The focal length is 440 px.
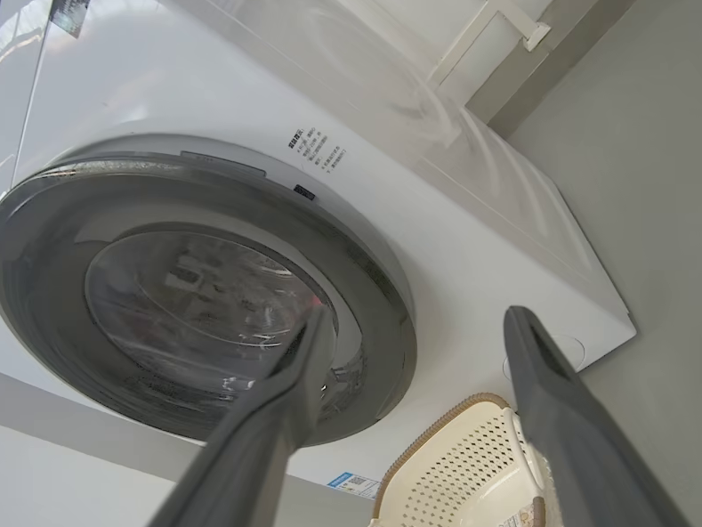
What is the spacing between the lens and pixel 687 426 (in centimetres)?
41.6

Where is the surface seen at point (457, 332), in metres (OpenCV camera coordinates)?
(0.130, 0.084, 0.521)

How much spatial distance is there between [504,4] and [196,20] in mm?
897

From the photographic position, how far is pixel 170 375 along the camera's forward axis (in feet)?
2.086

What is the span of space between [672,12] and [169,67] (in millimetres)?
887

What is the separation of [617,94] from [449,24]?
1.593 ft

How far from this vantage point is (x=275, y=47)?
0.396 meters

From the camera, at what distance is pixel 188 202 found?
0.398 m

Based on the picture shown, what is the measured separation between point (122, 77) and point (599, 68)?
893 millimetres

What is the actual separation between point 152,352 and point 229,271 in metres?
0.163

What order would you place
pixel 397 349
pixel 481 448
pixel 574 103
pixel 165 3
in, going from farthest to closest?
1. pixel 574 103
2. pixel 481 448
3. pixel 397 349
4. pixel 165 3

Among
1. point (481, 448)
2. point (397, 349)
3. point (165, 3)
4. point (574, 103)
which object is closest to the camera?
point (165, 3)

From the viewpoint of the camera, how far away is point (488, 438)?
1.899 feet

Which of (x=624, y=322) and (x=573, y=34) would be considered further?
(x=573, y=34)

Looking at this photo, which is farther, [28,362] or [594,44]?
[594,44]

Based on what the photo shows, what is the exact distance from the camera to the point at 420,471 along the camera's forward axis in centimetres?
62.4

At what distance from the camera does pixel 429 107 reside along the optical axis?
0.569 metres

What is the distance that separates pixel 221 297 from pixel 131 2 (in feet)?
1.224

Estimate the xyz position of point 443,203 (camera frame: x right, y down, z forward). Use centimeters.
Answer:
(9.0, -5.9, 41.3)

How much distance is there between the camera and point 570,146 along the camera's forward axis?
0.813 meters

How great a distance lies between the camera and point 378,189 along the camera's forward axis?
16.21 inches

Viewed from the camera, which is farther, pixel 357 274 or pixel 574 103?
pixel 574 103

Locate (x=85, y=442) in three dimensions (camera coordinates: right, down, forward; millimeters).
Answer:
(-880, 596, 1546)
